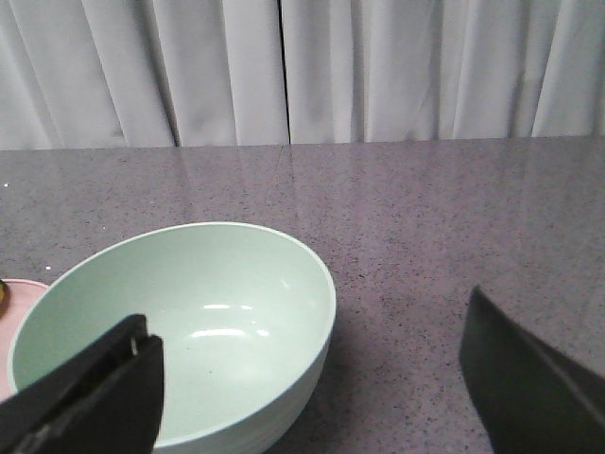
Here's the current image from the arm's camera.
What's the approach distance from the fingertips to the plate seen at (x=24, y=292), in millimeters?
approximately 292 millimeters
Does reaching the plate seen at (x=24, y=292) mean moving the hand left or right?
left
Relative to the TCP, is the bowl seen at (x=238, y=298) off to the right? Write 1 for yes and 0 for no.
0
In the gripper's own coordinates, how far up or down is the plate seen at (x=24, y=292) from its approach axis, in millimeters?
down 153 millimeters
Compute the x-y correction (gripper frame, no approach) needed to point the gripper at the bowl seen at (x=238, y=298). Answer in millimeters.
left 57 millimeters, down 134 millimeters
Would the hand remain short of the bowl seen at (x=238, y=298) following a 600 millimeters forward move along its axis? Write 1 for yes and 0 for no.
0
